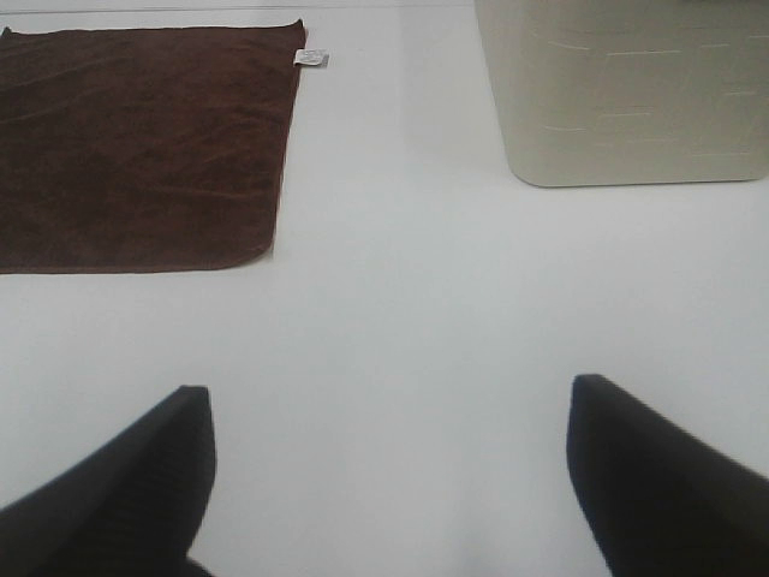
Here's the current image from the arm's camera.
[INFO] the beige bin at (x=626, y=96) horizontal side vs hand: right
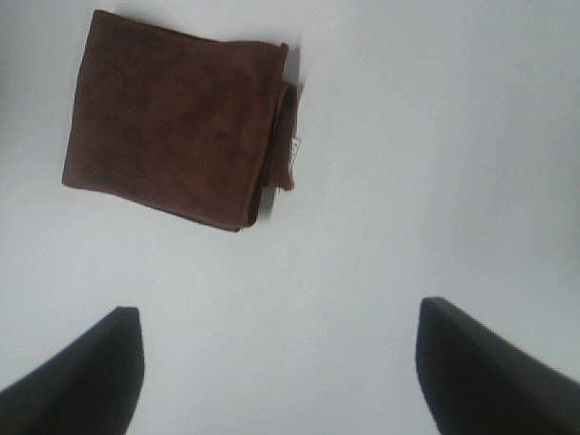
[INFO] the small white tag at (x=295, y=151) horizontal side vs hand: right
